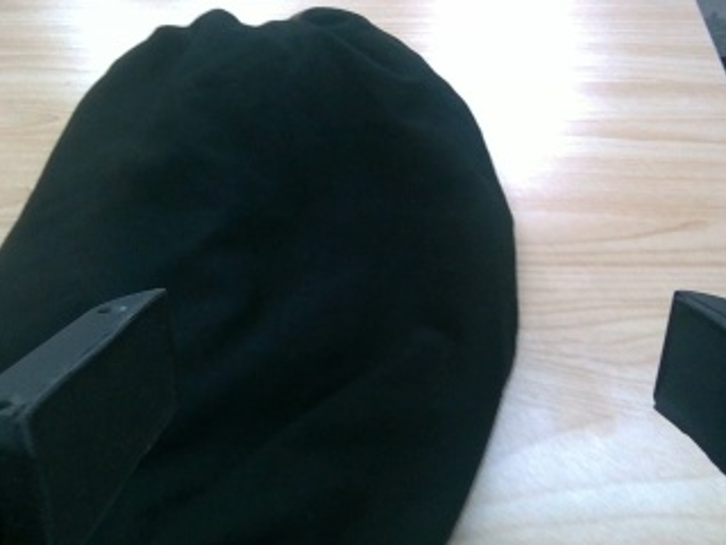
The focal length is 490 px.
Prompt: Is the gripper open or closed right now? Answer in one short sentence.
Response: The gripper is open.

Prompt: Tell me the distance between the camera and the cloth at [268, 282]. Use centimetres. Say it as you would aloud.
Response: Twenty centimetres

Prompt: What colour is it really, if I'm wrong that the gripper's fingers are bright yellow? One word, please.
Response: Black

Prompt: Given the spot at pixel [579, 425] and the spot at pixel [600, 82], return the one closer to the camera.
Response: The spot at pixel [579, 425]

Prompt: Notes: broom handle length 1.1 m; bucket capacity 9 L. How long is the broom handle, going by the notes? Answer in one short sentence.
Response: The broom handle is 1.1 m long.

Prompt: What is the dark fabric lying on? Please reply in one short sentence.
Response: The dark fabric is lying on a light wood-grain surface.

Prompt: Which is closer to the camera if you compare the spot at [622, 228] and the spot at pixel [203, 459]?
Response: The spot at pixel [203, 459]

